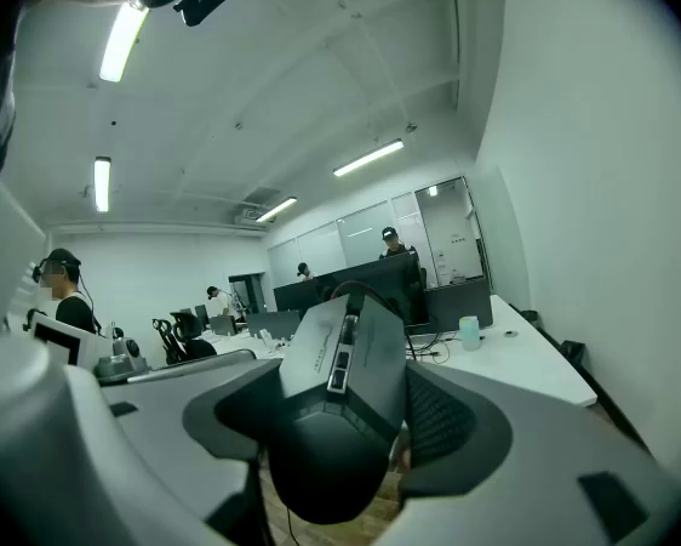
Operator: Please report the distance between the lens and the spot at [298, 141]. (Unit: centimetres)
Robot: 277.5 centimetres
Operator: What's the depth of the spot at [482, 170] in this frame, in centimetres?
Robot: 202.7 centimetres
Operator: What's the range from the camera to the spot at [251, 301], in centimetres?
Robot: 506.6 centimetres
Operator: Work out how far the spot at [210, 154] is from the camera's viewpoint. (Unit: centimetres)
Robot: 242.0 centimetres
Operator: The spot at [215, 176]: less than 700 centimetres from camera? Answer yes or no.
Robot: Yes
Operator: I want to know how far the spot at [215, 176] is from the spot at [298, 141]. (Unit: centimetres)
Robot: 180.8 centimetres
